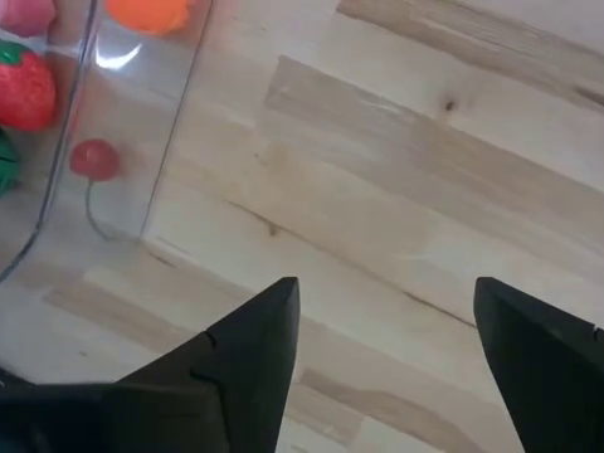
**What is the lateral distance, with direction, from the gripper tips to the strawberry seen at (6,87)? A rough figure will do.**
About 19 cm left.

**How far ahead of the fingertips, along the gripper's axis, is the strawberry seen at (6,87)? A rough figure will do.**
The strawberry seen at (6,87): 12 cm.

